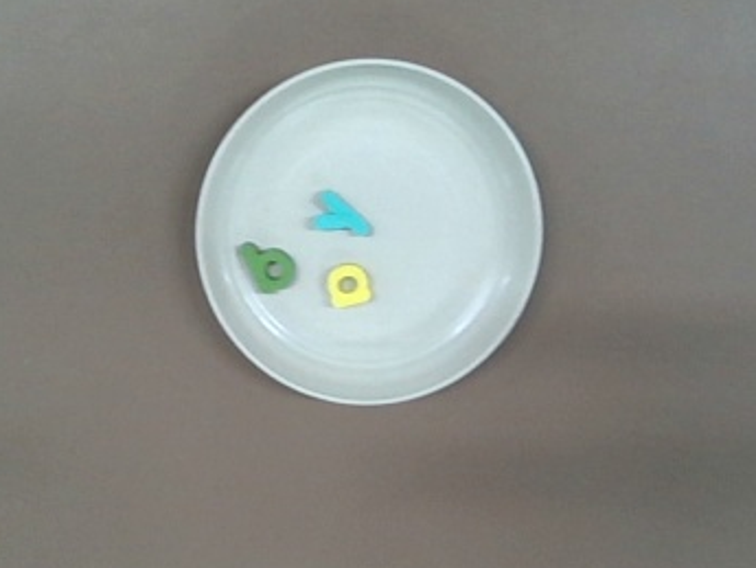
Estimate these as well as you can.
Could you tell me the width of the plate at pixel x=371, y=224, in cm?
Approx. 19.7 cm.
